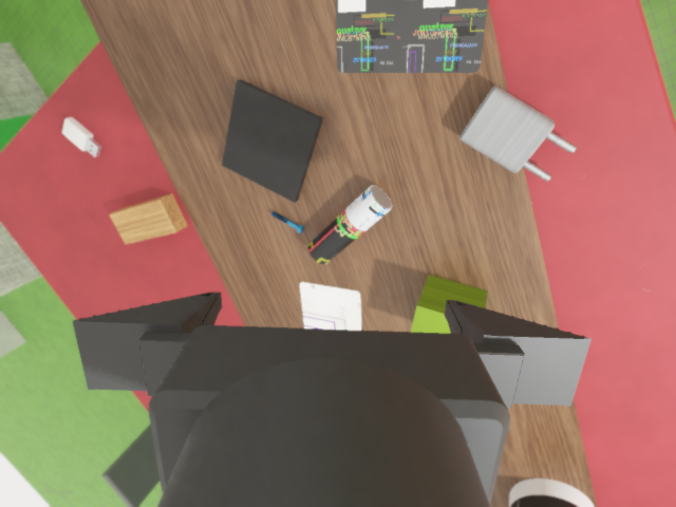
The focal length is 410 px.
The off-center distance of pixel <135, 69> from the gripper centerline is 0.155 m to the left.
The off-center distance of the tile at <269, 139> from the gripper centerline is 0.048 m to the left.
The off-center distance of the bolt at <288, 222> from the gripper centerline is 0.038 m to the left.
The off-center distance of the plug at <80, 136> from the gripper centerline is 0.226 m to the left.
The off-center distance of the block at <149, 220> from the gripper centerline is 0.166 m to the left.
The off-center distance of the battery at <350, 224> from the gripper centerline is 0.009 m to the right.
To center the card at <330, 307> on the tool axis, the gripper moves 0.006 m to the left and 0.083 m down.
Measured along the approach axis, the fingertips are short of the battery at <350, 224> by 0.110 m.
